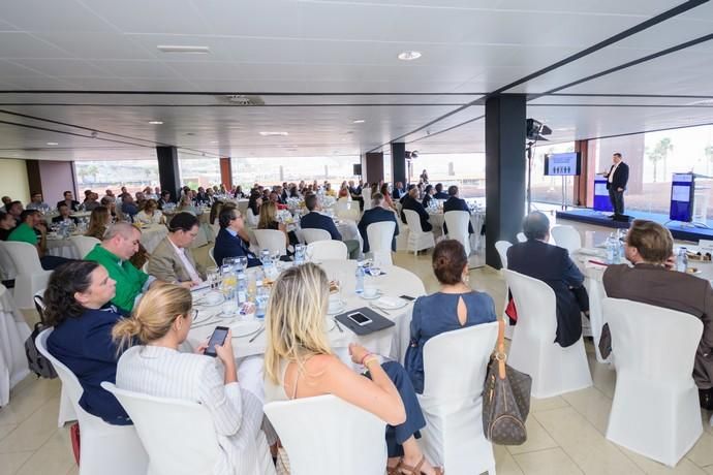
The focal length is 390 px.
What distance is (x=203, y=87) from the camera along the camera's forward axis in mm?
4848

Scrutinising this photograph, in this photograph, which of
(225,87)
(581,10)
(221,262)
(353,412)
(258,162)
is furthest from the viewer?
(258,162)

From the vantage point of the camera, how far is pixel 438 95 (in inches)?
234

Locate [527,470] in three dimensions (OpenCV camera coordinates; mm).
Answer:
(933, 1271, 2111)

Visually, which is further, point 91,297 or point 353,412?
point 91,297

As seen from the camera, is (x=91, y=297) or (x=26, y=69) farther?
(x=26, y=69)

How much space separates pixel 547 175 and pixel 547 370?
1251 centimetres

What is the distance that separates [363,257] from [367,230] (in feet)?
1.35

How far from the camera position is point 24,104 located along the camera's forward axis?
5.60 meters

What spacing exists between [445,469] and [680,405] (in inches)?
52.7

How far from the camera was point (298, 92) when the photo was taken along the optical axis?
210 inches

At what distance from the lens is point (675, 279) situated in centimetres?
209

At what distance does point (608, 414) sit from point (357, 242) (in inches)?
159

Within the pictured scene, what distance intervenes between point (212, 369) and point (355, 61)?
3.47 m

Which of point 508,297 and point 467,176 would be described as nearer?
point 508,297

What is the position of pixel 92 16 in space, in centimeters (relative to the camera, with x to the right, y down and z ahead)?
(-185, -155, 271)

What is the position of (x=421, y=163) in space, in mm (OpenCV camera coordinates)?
(4793, -5483, 28734)

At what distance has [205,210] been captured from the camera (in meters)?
11.4

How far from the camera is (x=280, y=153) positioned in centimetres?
1827

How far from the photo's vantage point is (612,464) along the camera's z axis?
2.12 meters

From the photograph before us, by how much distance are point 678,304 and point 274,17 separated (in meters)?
3.14

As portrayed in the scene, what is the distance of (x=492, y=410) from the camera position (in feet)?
5.60

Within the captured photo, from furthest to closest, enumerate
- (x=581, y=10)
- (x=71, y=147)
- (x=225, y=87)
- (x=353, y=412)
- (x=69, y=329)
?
(x=71, y=147)
(x=225, y=87)
(x=581, y=10)
(x=69, y=329)
(x=353, y=412)
